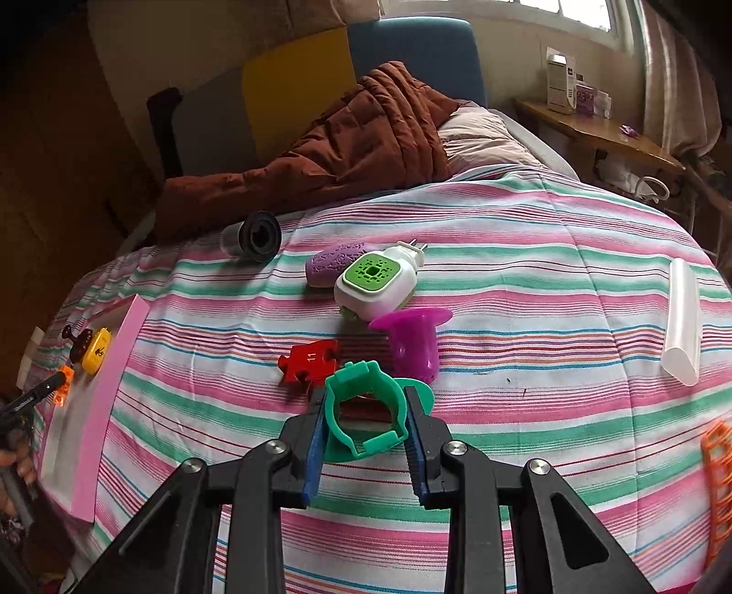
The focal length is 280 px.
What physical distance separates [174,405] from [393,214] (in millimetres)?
304

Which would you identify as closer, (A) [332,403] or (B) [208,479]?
(B) [208,479]

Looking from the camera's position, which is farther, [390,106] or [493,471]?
[390,106]

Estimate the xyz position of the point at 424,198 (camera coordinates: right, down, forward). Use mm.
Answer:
(71, -144, 307)

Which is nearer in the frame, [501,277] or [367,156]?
[501,277]

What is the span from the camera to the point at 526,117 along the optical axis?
25.65 inches

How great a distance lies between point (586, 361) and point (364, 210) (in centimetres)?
27.5

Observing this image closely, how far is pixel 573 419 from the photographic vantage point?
0.457 feet

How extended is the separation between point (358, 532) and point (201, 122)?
45.82 inches

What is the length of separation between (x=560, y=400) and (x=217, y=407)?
25.6cm

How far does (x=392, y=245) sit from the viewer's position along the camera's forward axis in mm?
275

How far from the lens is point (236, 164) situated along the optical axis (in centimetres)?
81.6

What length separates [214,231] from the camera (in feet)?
1.28

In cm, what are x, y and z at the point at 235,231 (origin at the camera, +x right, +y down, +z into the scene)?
(-14.7, -10.0, 28.7)

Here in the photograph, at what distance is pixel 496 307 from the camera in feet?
0.68

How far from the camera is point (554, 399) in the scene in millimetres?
152

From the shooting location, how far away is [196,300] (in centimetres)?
29.2

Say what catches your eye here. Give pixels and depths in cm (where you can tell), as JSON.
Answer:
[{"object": "cubes", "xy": [64, 386]}, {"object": "purple cup", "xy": [412, 350], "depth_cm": 17.0}, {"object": "brown quilt", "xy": [348, 151], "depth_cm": 35.5}, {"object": "white tube", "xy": [682, 320]}, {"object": "green plastic clip", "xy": [362, 414], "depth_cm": 17.6}, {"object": "black cylinder", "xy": [254, 238], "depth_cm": 28.4}]
